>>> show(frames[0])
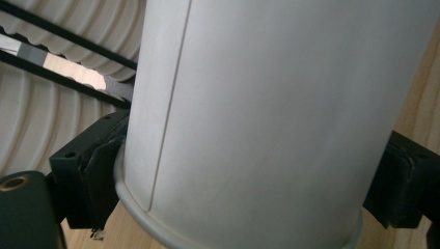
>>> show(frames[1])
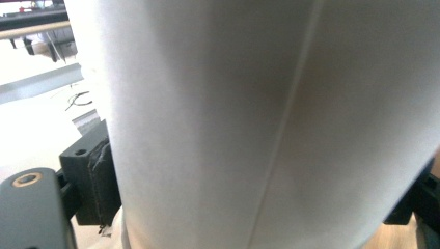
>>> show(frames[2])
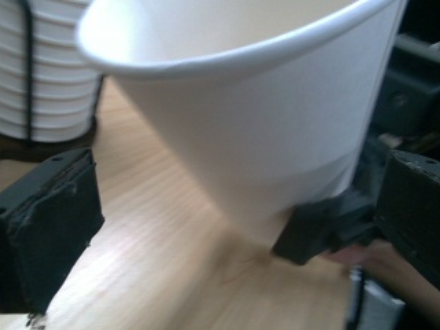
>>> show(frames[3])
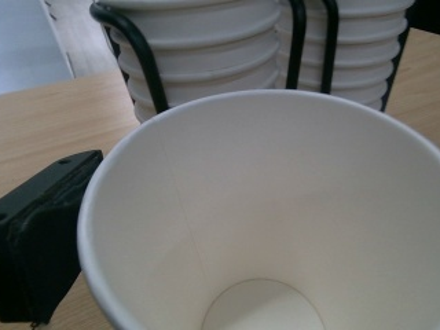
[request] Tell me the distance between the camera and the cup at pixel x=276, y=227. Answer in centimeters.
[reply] 11.3 centimeters
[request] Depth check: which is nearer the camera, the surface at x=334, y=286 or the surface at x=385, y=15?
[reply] the surface at x=334, y=286
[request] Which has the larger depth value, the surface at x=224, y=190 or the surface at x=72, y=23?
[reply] the surface at x=72, y=23
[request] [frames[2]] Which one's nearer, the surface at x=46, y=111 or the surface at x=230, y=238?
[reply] the surface at x=46, y=111
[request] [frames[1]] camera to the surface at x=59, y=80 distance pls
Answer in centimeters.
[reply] 163.8 centimeters
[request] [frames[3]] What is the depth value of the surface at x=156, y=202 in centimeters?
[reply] 8.7 centimeters
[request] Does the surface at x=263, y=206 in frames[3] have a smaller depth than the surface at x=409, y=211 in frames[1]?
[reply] no
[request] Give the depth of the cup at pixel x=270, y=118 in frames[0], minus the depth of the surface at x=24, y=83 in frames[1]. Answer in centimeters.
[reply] -142.0 centimeters
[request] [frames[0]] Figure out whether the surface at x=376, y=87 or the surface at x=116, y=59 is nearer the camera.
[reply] the surface at x=376, y=87
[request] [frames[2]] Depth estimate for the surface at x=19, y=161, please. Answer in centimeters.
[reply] 23.6 centimeters
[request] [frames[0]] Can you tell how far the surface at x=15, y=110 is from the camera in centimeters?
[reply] 13.0 centimeters
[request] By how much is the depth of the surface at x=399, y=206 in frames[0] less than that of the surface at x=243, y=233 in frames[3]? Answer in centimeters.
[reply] 5.2 centimeters
